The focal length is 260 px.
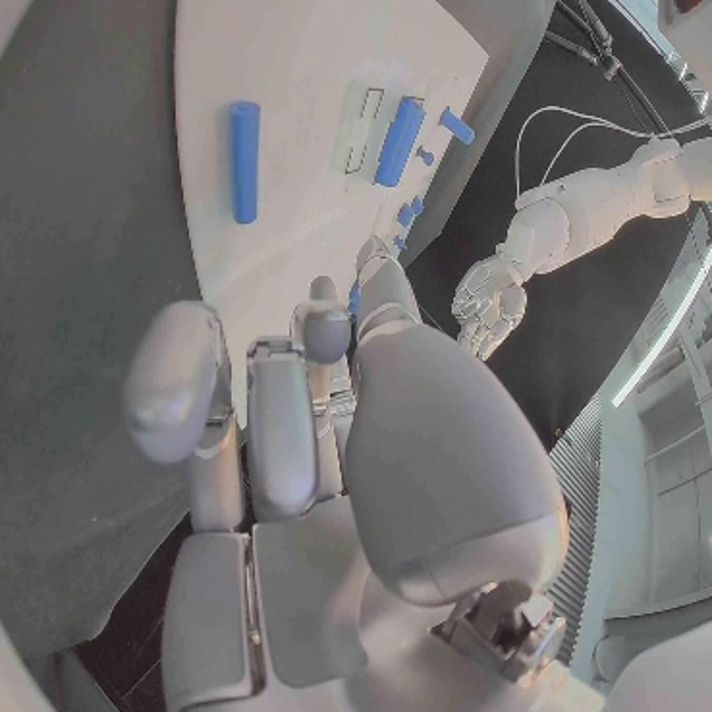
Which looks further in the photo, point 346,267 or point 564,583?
point 564,583

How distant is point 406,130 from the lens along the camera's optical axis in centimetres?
17.1

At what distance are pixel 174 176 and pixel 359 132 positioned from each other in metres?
0.134

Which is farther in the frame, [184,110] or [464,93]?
[464,93]

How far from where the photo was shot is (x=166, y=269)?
0.122 metres

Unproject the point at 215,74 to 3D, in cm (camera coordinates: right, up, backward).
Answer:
(-6.2, 9.1, -7.5)

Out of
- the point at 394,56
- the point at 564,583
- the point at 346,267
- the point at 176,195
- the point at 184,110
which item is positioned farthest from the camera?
the point at 564,583

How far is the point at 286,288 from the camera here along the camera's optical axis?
0.234m

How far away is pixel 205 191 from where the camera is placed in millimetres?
110

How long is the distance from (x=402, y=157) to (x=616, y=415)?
8.540ft

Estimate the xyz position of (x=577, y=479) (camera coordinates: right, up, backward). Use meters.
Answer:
(1.301, -0.624, -1.144)

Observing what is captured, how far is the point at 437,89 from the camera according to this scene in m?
0.206

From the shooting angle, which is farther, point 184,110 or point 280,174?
point 280,174

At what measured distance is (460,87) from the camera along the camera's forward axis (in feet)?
0.780

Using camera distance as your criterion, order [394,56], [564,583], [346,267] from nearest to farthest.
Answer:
[394,56], [346,267], [564,583]

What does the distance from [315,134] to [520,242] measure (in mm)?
336

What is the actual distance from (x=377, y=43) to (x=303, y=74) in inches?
2.39

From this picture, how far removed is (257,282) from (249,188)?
0.086 meters

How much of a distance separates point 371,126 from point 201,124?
5.35 inches

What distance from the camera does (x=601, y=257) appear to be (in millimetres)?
677

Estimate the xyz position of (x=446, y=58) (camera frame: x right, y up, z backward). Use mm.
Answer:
(83, 235, -180)

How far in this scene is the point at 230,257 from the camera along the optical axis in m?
0.153

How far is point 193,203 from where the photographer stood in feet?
0.357
